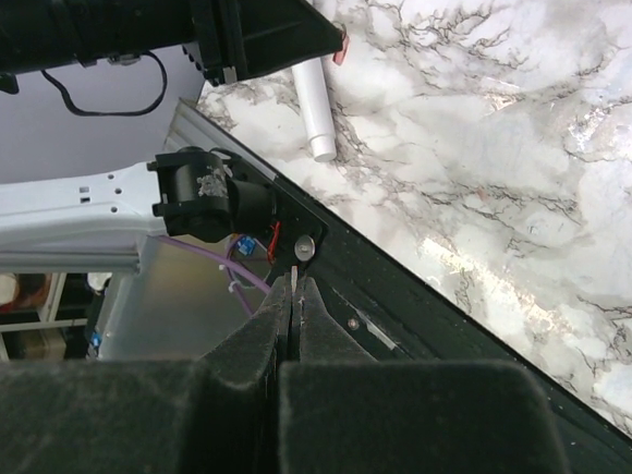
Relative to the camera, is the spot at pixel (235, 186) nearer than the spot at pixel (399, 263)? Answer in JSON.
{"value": false}
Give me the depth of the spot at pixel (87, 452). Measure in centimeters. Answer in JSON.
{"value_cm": 3}
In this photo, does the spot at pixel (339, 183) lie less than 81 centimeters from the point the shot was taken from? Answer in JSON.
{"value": true}
